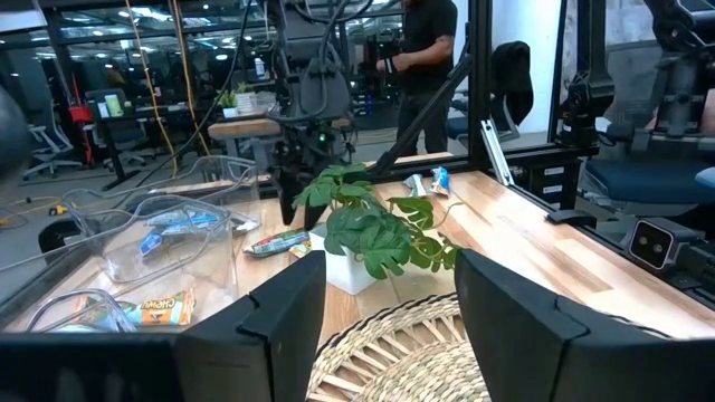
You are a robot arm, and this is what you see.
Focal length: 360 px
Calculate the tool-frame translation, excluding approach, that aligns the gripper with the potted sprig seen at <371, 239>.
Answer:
Left: 0.001 m / down: 0.087 m
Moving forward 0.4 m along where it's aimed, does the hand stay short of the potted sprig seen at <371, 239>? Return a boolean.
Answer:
False
